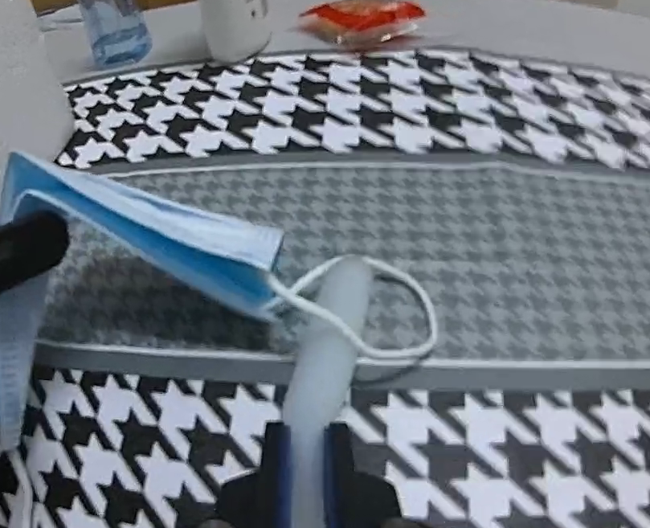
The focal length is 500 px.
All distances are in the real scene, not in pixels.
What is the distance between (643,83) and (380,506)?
13.85 inches

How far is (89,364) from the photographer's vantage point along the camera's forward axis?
166mm

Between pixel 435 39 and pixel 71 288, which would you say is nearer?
pixel 71 288

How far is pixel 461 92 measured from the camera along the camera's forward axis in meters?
0.270

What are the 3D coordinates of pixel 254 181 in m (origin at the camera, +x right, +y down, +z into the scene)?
(-0.033, -0.039, 0.226)

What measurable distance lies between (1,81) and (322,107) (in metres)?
0.176

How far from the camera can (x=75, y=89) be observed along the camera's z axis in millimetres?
330

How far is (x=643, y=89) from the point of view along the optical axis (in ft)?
0.919

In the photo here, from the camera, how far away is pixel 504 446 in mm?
136

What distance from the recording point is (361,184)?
21.9cm

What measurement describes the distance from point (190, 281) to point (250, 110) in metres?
0.156

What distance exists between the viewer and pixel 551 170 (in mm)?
219

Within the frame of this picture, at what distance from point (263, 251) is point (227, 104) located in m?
0.164

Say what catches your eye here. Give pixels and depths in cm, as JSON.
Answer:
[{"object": "pale tube", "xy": [328, 341], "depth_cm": 15.2}]

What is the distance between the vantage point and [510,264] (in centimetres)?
18.3

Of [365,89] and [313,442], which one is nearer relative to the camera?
[313,442]

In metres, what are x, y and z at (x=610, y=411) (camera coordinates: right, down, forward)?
(0.096, 0.047, 0.139)

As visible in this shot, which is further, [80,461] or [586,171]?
[586,171]
